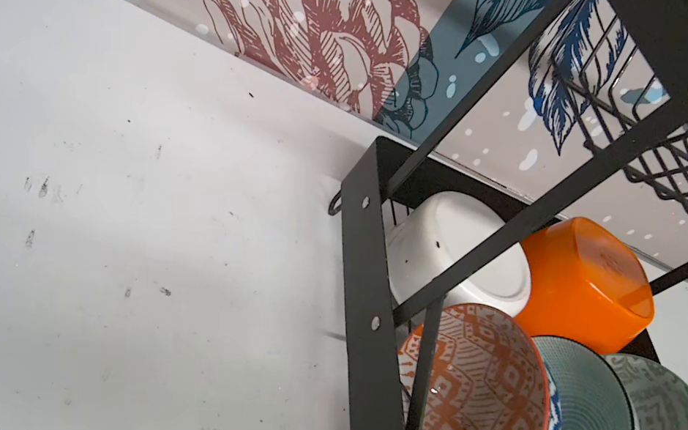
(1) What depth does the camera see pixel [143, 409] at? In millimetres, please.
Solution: 255mm.
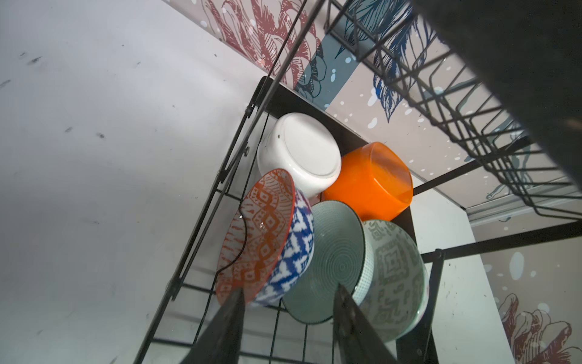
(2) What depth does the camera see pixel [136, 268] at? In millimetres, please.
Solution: 183mm.
